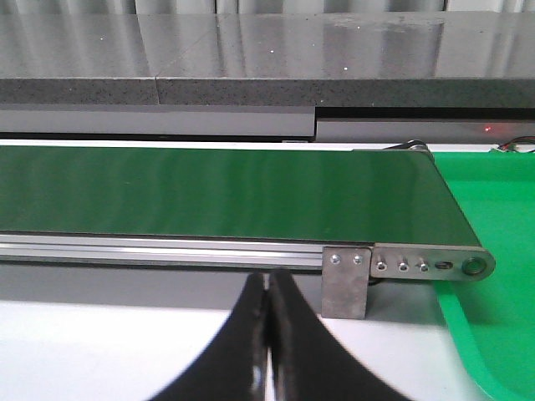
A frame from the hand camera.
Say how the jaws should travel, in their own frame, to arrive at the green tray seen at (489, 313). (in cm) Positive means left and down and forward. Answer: (-16.8, 12.9, 16.9)
